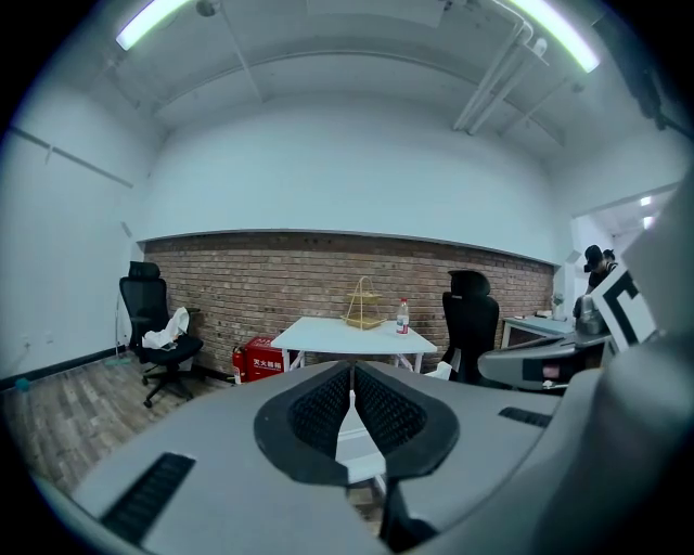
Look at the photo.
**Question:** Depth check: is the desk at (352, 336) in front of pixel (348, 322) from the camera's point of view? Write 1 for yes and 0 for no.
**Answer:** 1

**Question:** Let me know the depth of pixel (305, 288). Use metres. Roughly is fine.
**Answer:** 1.29 metres

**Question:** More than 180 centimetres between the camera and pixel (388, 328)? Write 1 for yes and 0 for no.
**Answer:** 0

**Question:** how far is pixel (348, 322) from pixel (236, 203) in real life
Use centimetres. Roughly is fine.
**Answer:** 133 centimetres

